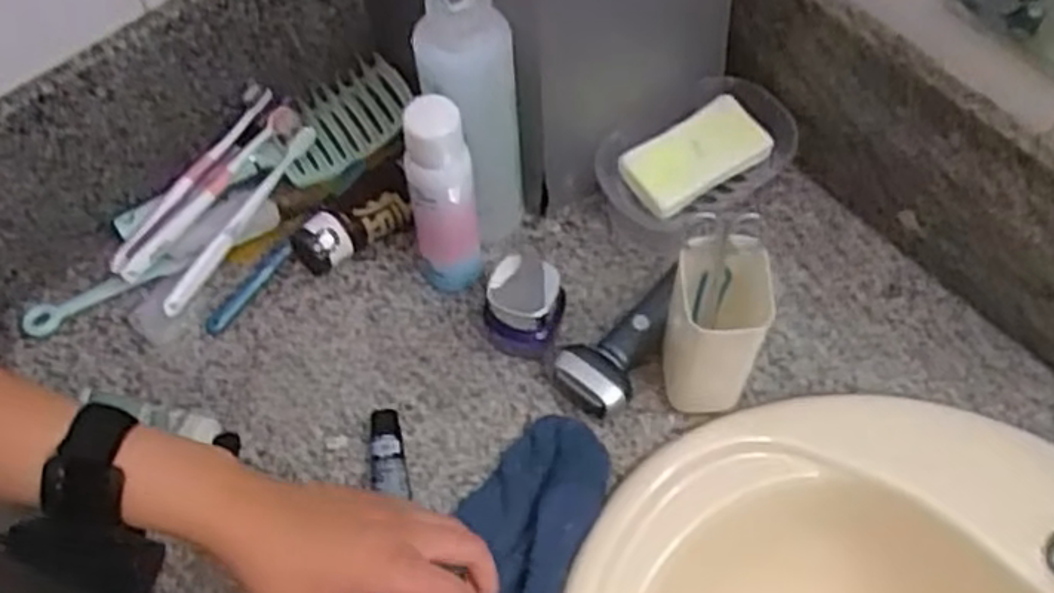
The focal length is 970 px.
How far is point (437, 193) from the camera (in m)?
0.652
